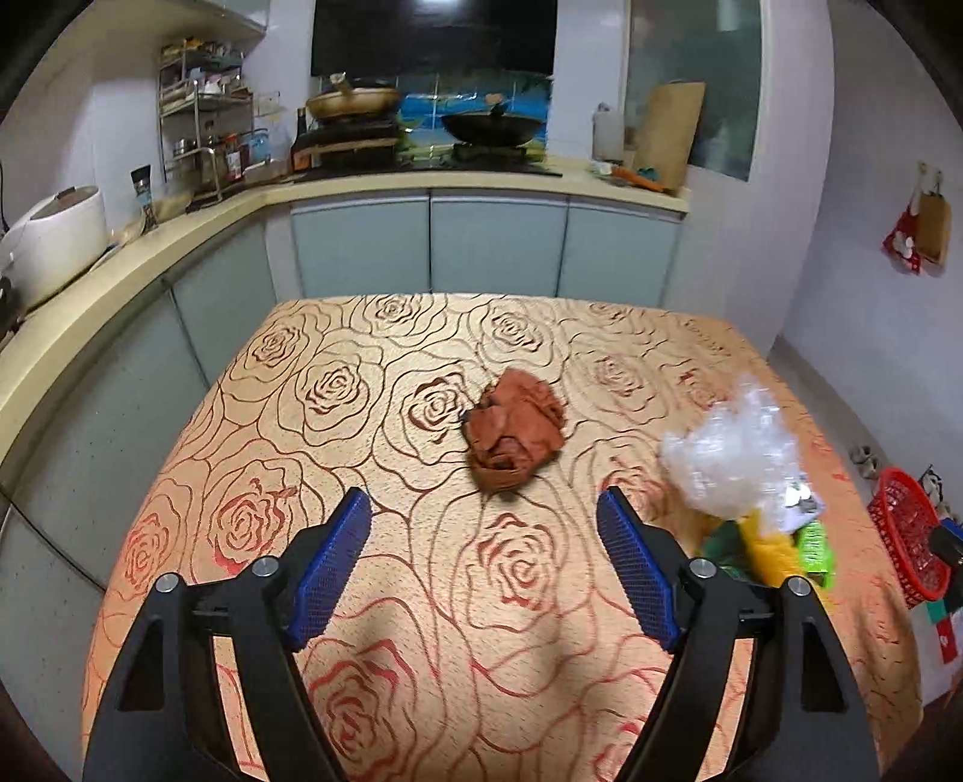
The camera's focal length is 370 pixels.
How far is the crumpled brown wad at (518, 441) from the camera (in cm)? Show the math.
Actual size: about 5.6 cm
Edge pixels: (481, 398), (540, 467)
Size in pixels = sqrt((540 - 481)^2 + (467 - 398)^2) = 91 px
Depth = focal length * actual size / size in pixels = 370 * 5.6 / 91 = 22.8 cm
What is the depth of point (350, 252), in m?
0.871
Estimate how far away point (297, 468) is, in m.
0.239
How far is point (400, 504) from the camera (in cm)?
22.5
